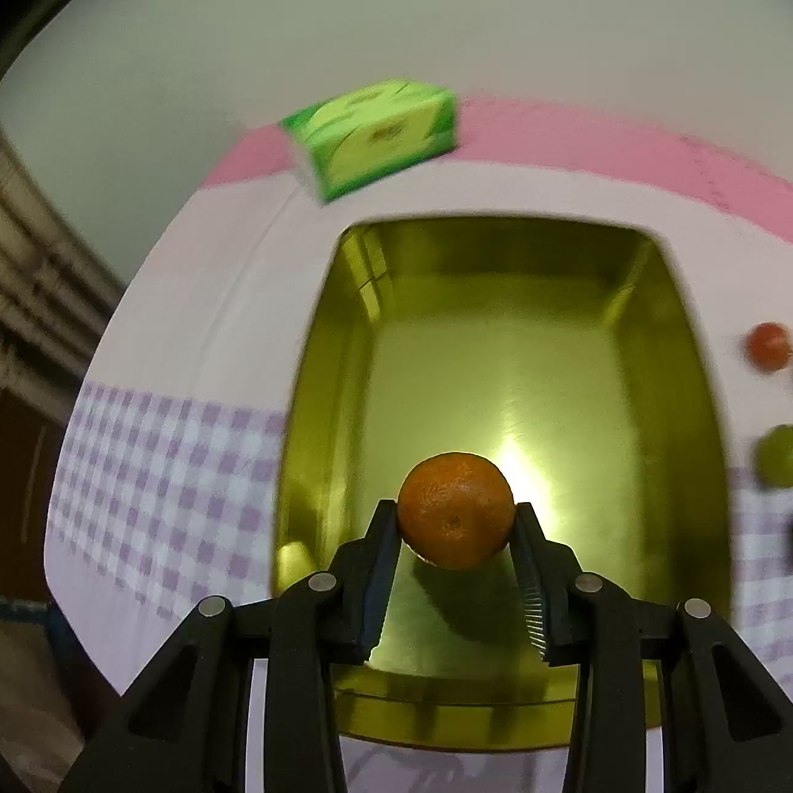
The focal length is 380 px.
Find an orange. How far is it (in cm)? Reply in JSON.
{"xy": [456, 507], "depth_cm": 10.1}
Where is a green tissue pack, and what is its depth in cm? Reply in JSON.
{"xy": [368, 133], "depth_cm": 22.2}
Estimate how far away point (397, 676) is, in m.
0.139
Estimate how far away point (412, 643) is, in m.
0.146
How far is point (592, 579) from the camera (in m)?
0.075
